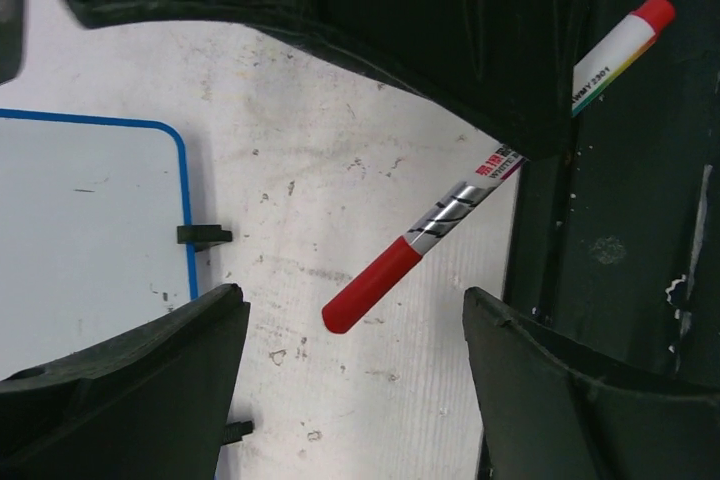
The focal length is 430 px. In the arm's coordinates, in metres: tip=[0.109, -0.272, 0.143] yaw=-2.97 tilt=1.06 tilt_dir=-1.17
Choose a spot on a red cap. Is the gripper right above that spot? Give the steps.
Red cap: at (370, 285)
Going straight down, the gripper lands at: (353, 294)
Gap right in the image: about 0.007 m
Gap up in the image: about 0.004 m
Image right, in the arm's axes = (cos(yaw), sin(yaw)) = (cos(-2.97), sin(-2.97)) = (-0.985, -0.171)
Image up, in the arm's axes = (-sin(yaw), cos(yaw)) = (0.171, -0.985)
Move = gap right * image right + gap up * image up = 0.007 * (-0.985, -0.171) + 0.004 * (0.171, -0.985) = (-0.006, -0.005) m
New position = tip + move = (0.109, -0.272) + (-0.006, -0.005) = (0.103, -0.277) m
Distance to move = sqrt((-0.006)^2 + (-0.005)^2) = 0.008 m
Lined up (within 0.02 m)? 0.008 < 0.02, so yes
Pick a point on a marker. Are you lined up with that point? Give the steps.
Marker: at (632, 35)
Going straight down, the gripper lands at: (353, 294)
Gap right in the image: about 0.088 m
Gap up in the image: about 0.074 m
Image right, in the arm's axes = (cos(yaw), sin(yaw)) = (cos(-2.97), sin(-2.97)) = (-0.985, -0.171)
Image up, in the arm's axes = (-sin(yaw), cos(yaw)) = (0.171, -0.985)
Move = gap right * image right + gap up * image up = 0.088 * (-0.985, -0.171) + 0.074 * (0.171, -0.985) = (-0.074, -0.088) m
New position = tip + move = (0.109, -0.272) + (-0.074, -0.088) = (0.035, -0.360) m
Distance to move = sqrt((-0.074)^2 + (-0.088)^2) = 0.115 m
Lined up (within 0.02 m)? 0.115 >= 0.02, so no
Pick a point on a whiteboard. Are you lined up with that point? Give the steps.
Whiteboard: at (70, 269)
Going straight down, the gripper lands at: (353, 294)
Gap right in the image: about -0.222 m
Gap up in the image: about 0.016 m
Image right, in the arm's axes = (cos(yaw), sin(yaw)) = (cos(-2.97), sin(-2.97)) = (-0.985, -0.171)
Image up, in the arm's axes = (-sin(yaw), cos(yaw)) = (0.171, -0.985)
Move = gap right * image right + gap up * image up = -0.222 * (-0.985, -0.171) + 0.016 * (0.171, -0.985) = (0.221, 0.022) m
New position = tip + move = (0.109, -0.272) + (0.221, 0.022) = (0.330, -0.250) m
Distance to move = sqrt(0.221^2 + 0.022^2) = 0.222 m
Lined up (within 0.02 m)? 0.222 >= 0.02, so no
